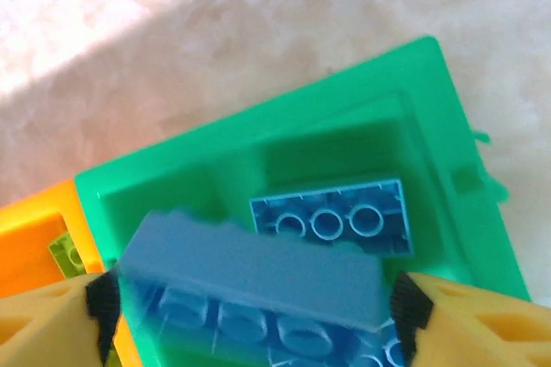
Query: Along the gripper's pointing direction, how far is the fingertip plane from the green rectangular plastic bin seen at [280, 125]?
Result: 2.4 cm
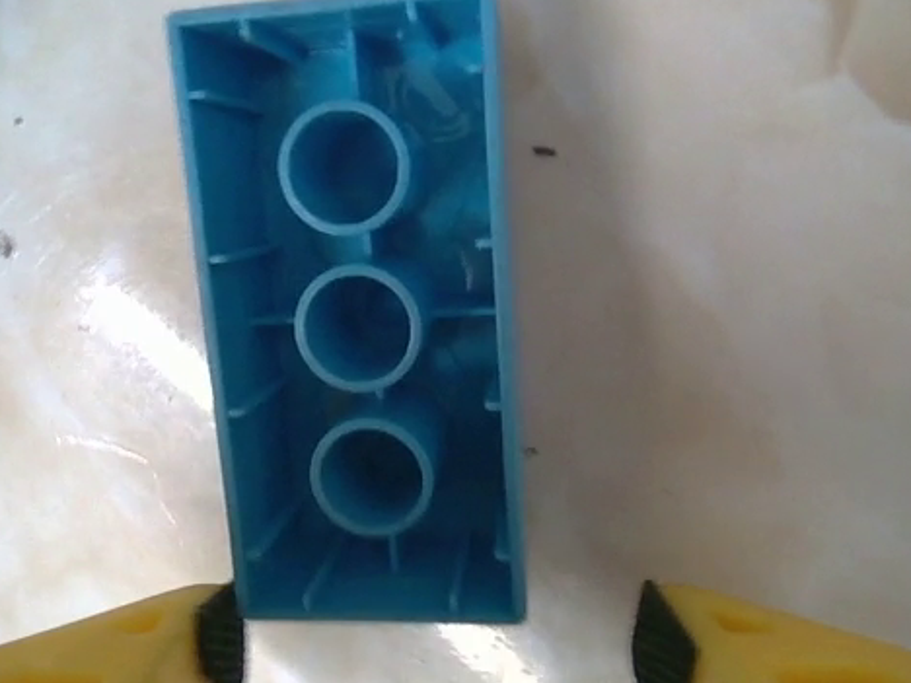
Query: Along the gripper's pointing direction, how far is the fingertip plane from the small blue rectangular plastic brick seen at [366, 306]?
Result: 1.7 cm
